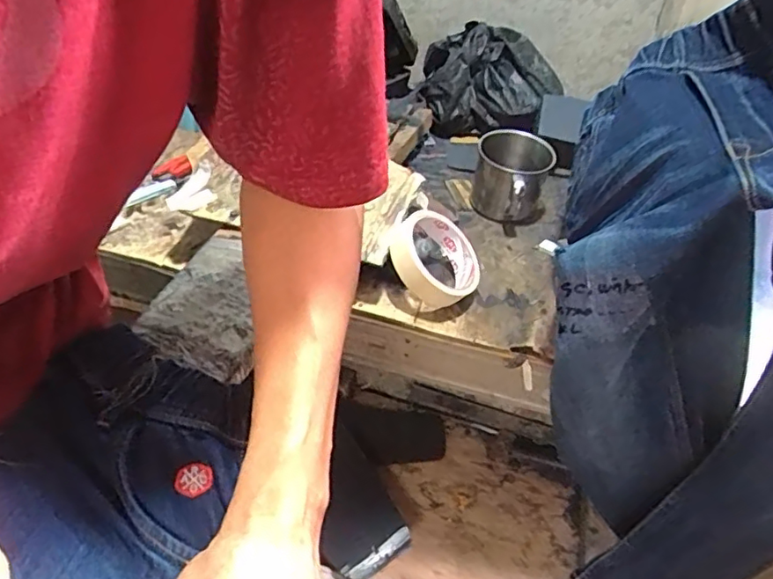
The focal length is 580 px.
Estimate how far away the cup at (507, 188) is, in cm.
64.8
